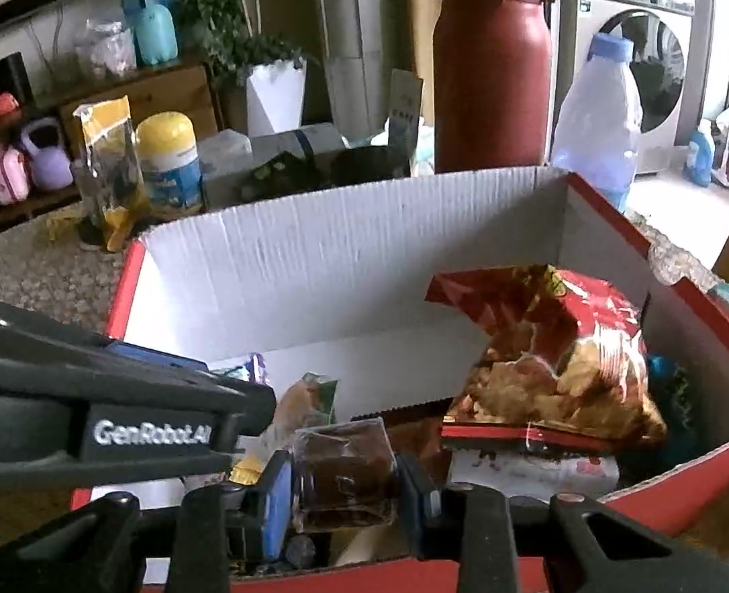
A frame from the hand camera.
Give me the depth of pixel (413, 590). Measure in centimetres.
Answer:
It's 13.6 centimetres away.
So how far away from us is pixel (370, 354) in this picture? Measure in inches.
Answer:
Maybe 12.8 inches.
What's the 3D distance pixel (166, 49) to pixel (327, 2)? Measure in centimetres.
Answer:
54.2 centimetres
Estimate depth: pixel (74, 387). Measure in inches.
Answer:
Pixel (74, 387) sits about 2.4 inches away.
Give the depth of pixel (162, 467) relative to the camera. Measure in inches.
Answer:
About 3.0 inches from the camera.
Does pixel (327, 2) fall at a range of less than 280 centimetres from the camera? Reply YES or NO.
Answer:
YES
